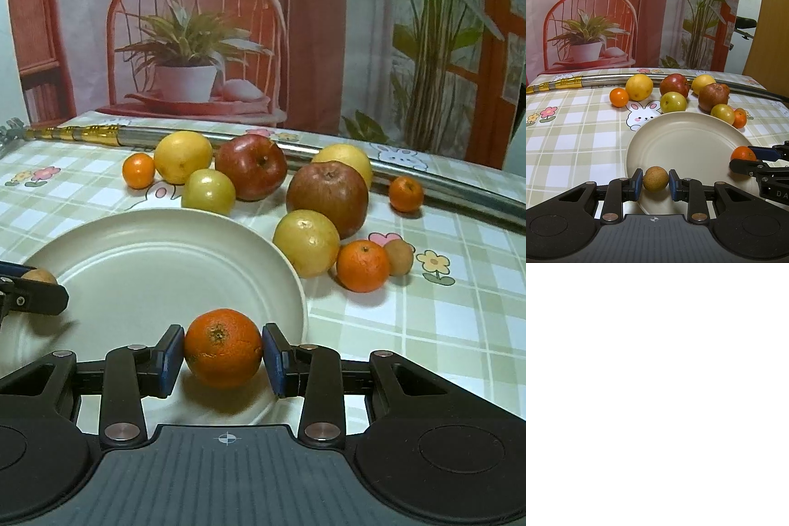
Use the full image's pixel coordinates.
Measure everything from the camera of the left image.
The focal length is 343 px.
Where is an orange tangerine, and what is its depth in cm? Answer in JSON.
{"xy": [224, 353], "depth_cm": 12.1}
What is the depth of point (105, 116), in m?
0.628
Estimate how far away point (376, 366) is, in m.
0.082
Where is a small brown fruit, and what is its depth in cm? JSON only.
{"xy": [398, 255], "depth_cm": 22.5}
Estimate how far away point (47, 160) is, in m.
0.441
